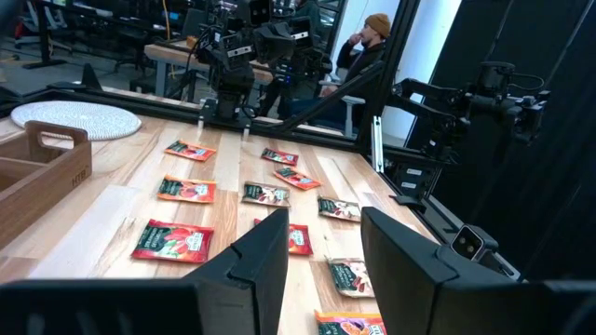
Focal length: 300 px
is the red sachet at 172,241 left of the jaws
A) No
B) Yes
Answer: B)
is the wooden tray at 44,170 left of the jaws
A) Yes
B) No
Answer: A)
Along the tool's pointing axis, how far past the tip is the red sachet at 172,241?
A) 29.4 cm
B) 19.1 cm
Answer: B)
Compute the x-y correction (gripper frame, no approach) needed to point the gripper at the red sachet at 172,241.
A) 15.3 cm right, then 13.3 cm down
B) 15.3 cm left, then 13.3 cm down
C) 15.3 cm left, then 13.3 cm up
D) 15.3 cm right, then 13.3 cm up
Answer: B)
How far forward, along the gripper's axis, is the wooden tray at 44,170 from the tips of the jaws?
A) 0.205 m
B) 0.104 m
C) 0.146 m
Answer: A)
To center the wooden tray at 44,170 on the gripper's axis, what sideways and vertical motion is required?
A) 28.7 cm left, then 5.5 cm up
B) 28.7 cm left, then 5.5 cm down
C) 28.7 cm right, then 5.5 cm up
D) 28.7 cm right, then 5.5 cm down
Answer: B)
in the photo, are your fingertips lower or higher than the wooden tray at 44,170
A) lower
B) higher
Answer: A)
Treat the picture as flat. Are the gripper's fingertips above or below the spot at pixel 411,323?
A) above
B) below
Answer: A)
